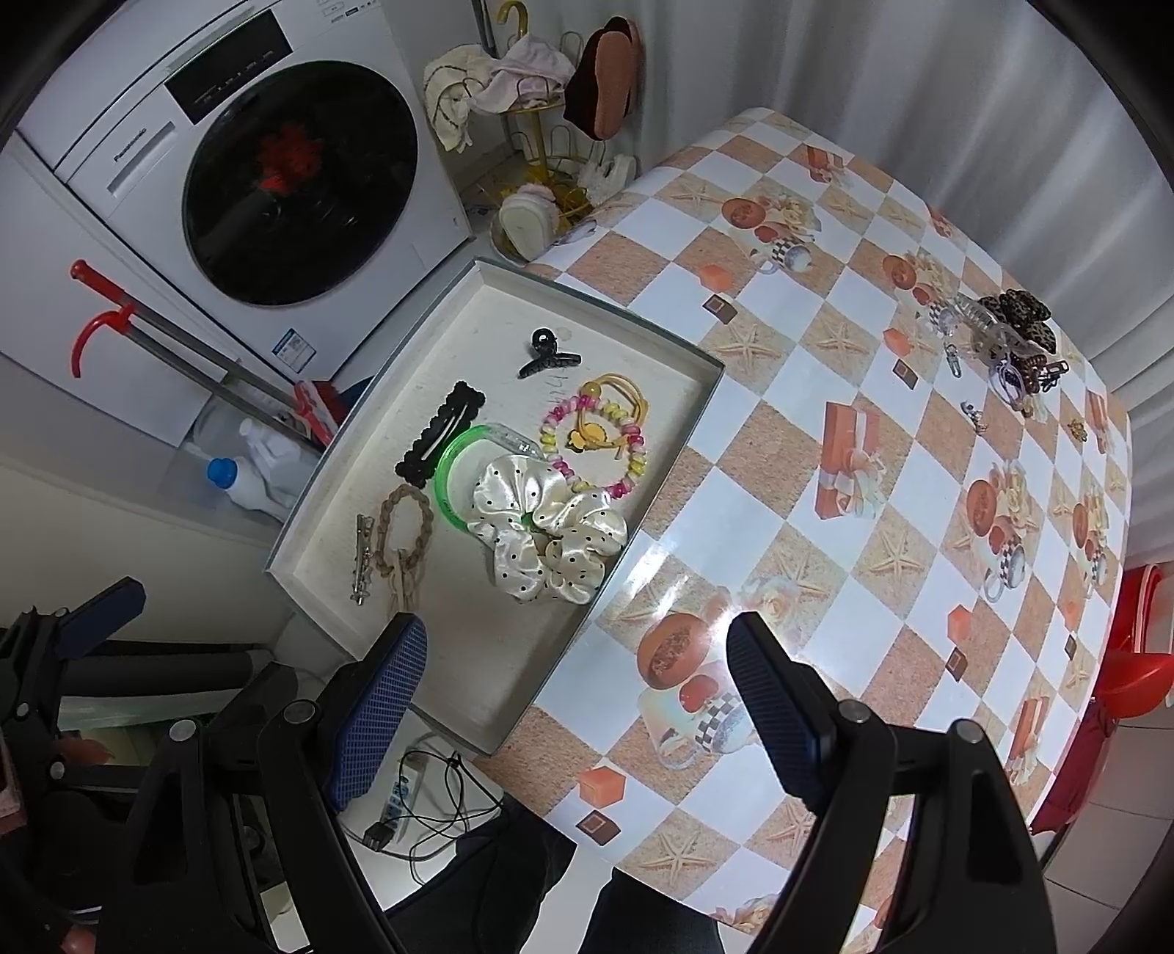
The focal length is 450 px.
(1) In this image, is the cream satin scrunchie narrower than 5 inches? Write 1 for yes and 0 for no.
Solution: 1
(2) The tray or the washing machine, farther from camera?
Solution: washing machine
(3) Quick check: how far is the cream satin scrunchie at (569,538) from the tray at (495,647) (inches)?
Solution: 3.7
